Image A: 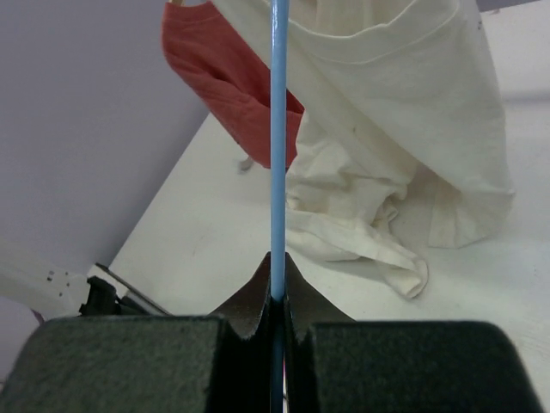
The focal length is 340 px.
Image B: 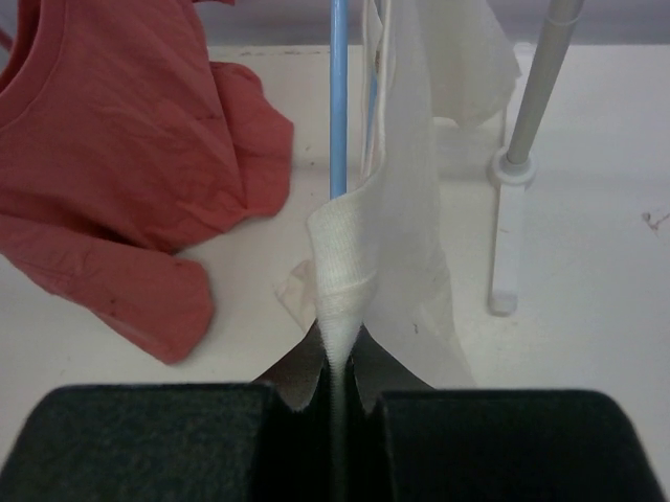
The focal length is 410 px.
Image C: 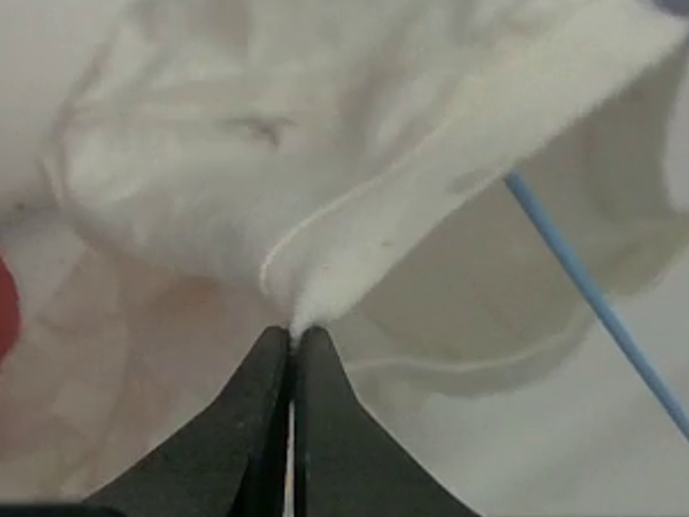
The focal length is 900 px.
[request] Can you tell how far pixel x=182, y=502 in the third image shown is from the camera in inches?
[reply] 3.1 inches
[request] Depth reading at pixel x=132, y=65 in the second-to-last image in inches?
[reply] 16.0 inches
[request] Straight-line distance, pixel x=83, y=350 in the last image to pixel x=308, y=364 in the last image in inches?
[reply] 17.9 inches
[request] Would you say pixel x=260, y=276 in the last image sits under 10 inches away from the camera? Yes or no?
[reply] Yes
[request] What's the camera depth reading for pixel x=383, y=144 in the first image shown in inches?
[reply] 14.2 inches
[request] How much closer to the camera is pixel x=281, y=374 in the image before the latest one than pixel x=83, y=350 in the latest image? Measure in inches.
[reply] 18.1 inches
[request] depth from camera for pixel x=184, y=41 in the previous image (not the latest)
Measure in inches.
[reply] 17.8 inches
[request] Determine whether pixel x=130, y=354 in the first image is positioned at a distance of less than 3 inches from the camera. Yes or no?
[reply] Yes
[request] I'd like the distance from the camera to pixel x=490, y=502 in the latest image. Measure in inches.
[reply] 23.2 inches
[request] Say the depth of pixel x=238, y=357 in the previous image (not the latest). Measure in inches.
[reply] 20.9 inches
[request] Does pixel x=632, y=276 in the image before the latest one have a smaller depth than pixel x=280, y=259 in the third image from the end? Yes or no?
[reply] No
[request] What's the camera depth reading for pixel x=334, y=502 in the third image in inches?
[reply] 3.1 inches
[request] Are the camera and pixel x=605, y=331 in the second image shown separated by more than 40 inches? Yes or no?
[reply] No
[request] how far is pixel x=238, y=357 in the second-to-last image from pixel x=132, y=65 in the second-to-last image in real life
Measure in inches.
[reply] 13.9 inches
